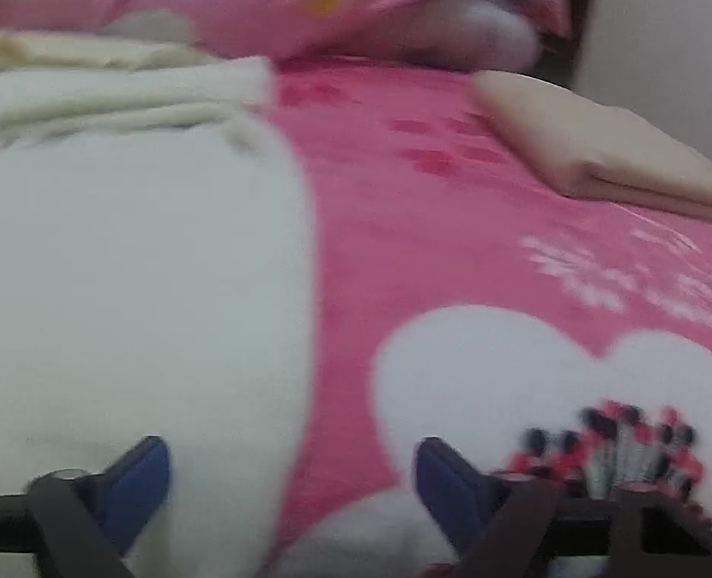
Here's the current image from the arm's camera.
Query: Please tell me the depth of the point at (42, 295) as seen from the camera. Measure in centimeters. Use a full sentence.
Result: The z-distance from the camera to the point at (42, 295) is 21.1 cm.
Query: Please tell me the depth of the point at (146, 150) as seen from the camera. Measure in centimeters. Use a full sentence.
Result: The z-distance from the camera to the point at (146, 150) is 35.0 cm.
Query: Please tell me the depth of the point at (50, 186) as seen from the camera. Measure in centimeters. Use a full sentence.
Result: The z-distance from the camera to the point at (50, 186) is 29.6 cm.
Query: Please tell me the depth of the point at (75, 128) as seen from the camera. Measure in centimeters. Use a full sentence.
Result: The z-distance from the camera to the point at (75, 128) is 35.9 cm.
Query: Please tell me the depth of the point at (150, 387) as seen from the camera. Measure in centimeters. Use a full sentence.
Result: The z-distance from the camera to the point at (150, 387) is 18.1 cm.
Query: Please tell me the depth of the point at (356, 378) as seen from the camera. Measure in centimeters. Use a full sentence.
Result: The z-distance from the camera to the point at (356, 378) is 20.3 cm.
Query: At what distance from the camera does the point at (388, 184) appear (centimeters)? Use a full sentence.
Result: In this image, the depth of the point at (388, 184) is roughly 38.5 cm.
